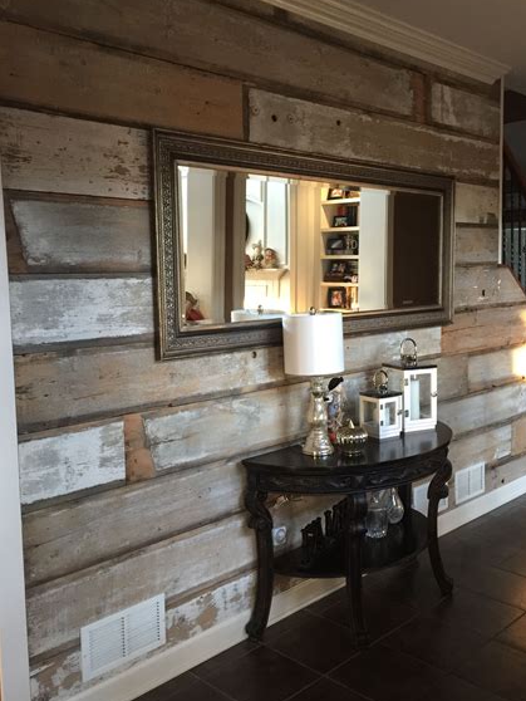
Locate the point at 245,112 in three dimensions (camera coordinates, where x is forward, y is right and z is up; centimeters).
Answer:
(271, -7, 93)

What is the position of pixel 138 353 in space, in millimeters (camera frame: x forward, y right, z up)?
(2458, -435, -11)

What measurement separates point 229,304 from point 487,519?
2330mm

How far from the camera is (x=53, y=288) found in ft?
7.28

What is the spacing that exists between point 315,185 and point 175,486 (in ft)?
4.59

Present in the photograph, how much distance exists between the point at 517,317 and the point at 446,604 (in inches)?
78.3

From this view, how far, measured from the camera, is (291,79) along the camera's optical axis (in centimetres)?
287

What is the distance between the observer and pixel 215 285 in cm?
266

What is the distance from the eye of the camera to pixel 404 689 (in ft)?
8.22

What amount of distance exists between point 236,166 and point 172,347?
0.75 meters

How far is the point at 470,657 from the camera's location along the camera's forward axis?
2690 mm

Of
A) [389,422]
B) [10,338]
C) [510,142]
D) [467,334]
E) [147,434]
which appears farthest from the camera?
[510,142]

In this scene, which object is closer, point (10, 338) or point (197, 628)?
point (10, 338)

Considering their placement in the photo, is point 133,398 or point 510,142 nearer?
point 133,398

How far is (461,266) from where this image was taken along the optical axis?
12.7ft

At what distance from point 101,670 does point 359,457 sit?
1.20 m

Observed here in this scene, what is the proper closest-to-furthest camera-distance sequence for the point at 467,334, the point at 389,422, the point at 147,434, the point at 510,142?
the point at 147,434 < the point at 389,422 < the point at 467,334 < the point at 510,142

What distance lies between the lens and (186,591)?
8.68 ft

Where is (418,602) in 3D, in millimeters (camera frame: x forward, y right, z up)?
(3131, 698, -1127)

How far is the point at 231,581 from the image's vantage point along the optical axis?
9.15ft

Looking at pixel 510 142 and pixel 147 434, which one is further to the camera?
pixel 510 142

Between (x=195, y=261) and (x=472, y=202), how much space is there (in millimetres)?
2013

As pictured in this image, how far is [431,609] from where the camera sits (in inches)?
120
